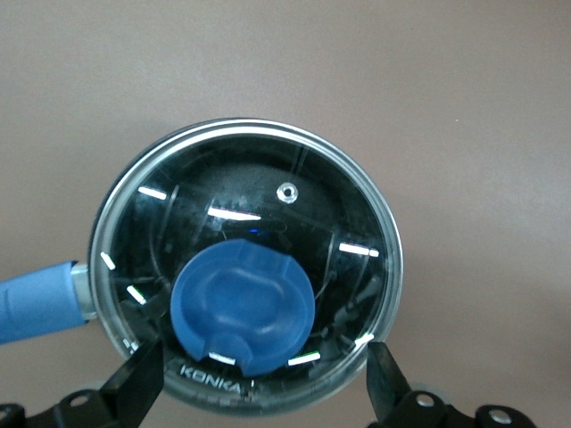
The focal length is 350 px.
A cursor meant for the lid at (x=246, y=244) was placed on the handle by mistake. Which direction, as seen in this photo, corrects it: right or left?
right
To crop this photo so the lid is cut out but the handle stays in, which side should be trimmed: right or left?
right
